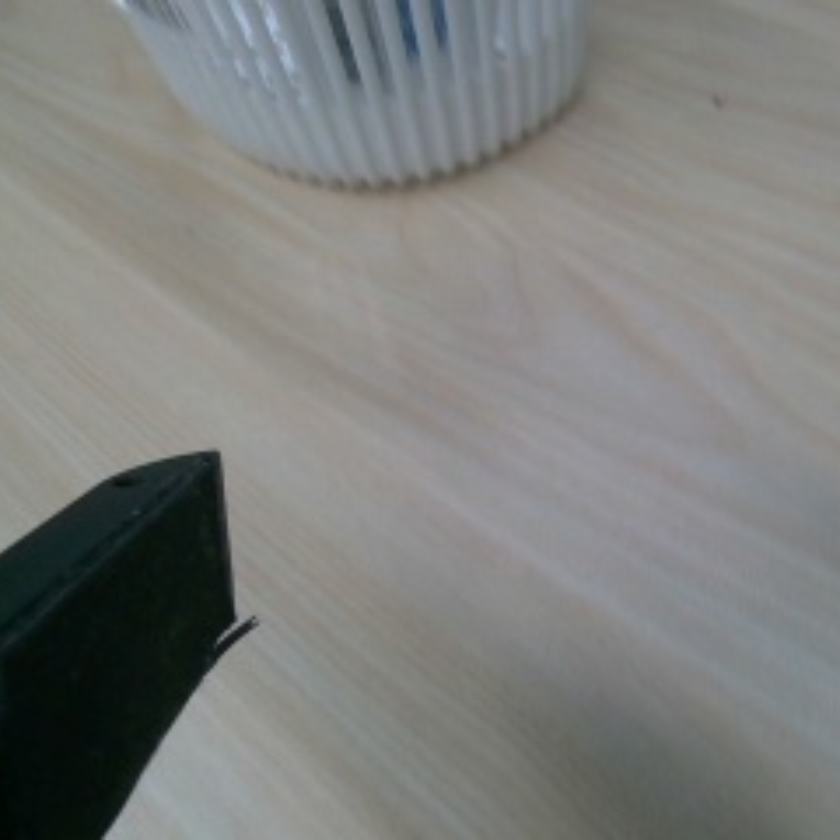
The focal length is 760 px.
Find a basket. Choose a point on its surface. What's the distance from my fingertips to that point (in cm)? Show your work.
Where the fingertips would meet: pixel (584, 464), depth ~ 11.2 cm
Basket: pixel (383, 85), depth ~ 19.2 cm
Forward = object depth - fingertip depth = 19.2 - 11.2 = 8.0 cm
Right of the fingertips ~ -4.4 cm
Down from the fingertips ~ -9.1 cm
Straight-line distance = sqrt(forward**2 + right**2 + down**2) = sqrt(8.0**2 + (-4.4)**2 + (-9.1)**2) = 12.9 cm
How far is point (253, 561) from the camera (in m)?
0.167
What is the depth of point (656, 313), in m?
0.194
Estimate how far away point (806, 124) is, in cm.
22.6
